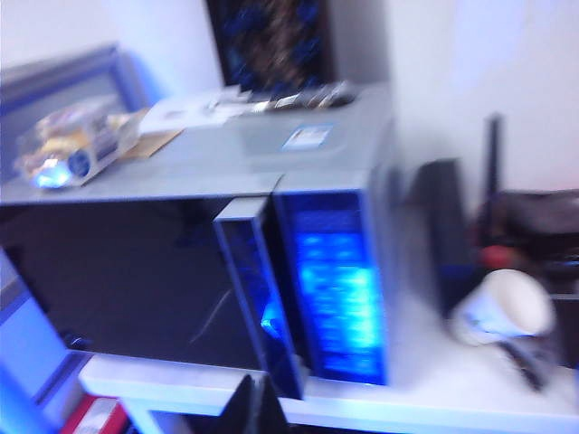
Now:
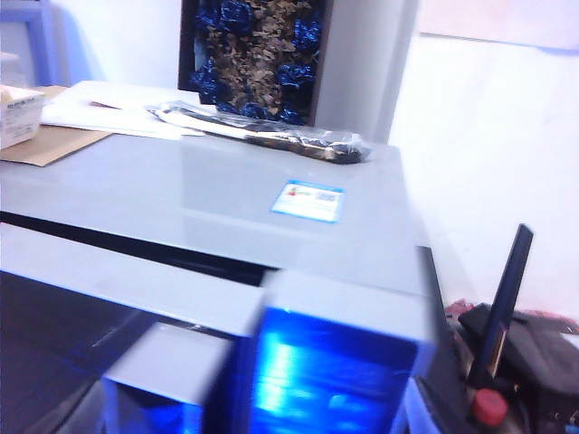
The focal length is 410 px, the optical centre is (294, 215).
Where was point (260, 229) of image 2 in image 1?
[275, 158]
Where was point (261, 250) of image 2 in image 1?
[275, 168]
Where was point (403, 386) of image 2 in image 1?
[363, 220]
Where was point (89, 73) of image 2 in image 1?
[161, 94]
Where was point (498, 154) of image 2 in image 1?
[494, 61]
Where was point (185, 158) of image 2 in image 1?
[230, 131]
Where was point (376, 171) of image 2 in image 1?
[364, 104]
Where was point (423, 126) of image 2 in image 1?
[421, 57]
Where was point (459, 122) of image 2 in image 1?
[450, 45]
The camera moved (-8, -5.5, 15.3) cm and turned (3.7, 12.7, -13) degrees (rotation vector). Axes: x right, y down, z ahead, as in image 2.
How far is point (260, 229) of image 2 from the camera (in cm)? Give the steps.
Same point in image 1: (275, 158)
Lens distortion: small
Corrected for the turn = (275, 158) rotated by (-3.7, -12.7, 13) degrees = (194, 170)
Disparity in x = 194 - 260 = -66 px
Pixels from centre = 194 - 294 = -100 px
Depth = (focal length * move right - pixels from centre * move ahead) / disparity = (410 * (-8) - (-100) * 15.3) / (-66) = (-3280 - (-1530)) / (-66) = -1750 / (-66) = 26.5 cm
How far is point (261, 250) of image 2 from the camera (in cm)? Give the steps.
Same point in image 1: (275, 168)
Lens distortion: small
Corrected for the turn = (275, 168) rotated by (-3.7, -12.7, 13) degrees = (191, 180)
Disparity in x = 191 - 261 = -70 px
Pixels from centre = 191 - 294 = -103 px
Depth = (focal length * move right - pixels from centre * move ahead) / disparity = (410 * (-8) - (-103) * 15.3) / (-70) = (-3280 - (-1575.9)) / (-70) = -1704.1 / (-70) = 24.3 cm
